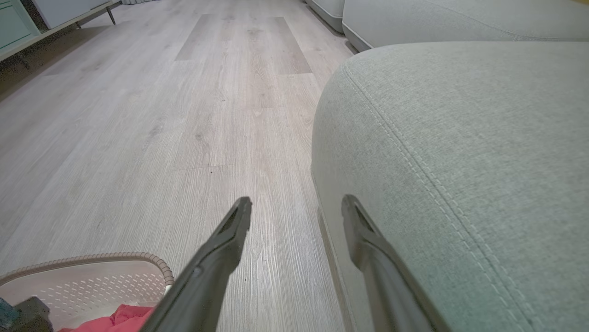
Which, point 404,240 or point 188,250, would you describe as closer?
point 404,240

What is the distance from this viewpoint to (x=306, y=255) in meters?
0.489

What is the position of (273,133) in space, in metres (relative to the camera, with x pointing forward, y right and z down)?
(0.799, -0.070, -0.112)

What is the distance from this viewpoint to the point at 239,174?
0.663m

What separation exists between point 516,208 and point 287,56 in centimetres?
135.9

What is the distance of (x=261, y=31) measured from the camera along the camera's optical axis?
1.720 meters

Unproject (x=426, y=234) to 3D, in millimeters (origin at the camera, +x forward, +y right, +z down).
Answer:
(172, 101, 52)

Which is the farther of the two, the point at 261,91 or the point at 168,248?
the point at 261,91

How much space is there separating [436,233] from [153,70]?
148.2 centimetres

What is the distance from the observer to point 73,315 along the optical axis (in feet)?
1.231

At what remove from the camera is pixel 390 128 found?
23.0cm

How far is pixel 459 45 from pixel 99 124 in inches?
44.36

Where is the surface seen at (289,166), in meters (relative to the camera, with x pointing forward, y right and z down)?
(0.680, -0.012, 0.005)

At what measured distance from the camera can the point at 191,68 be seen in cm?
123.1

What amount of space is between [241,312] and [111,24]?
275.8 centimetres

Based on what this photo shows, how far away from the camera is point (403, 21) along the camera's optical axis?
81.3cm

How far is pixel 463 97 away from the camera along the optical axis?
0.222m

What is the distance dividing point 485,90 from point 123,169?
0.853m

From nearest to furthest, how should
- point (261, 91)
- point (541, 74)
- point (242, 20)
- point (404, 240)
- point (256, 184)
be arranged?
point (404, 240), point (541, 74), point (256, 184), point (261, 91), point (242, 20)

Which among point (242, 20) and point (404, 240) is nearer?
point (404, 240)

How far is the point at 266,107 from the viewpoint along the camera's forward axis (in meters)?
0.921

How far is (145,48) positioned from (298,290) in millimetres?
1771

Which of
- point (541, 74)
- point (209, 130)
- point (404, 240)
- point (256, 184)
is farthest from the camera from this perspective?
point (209, 130)
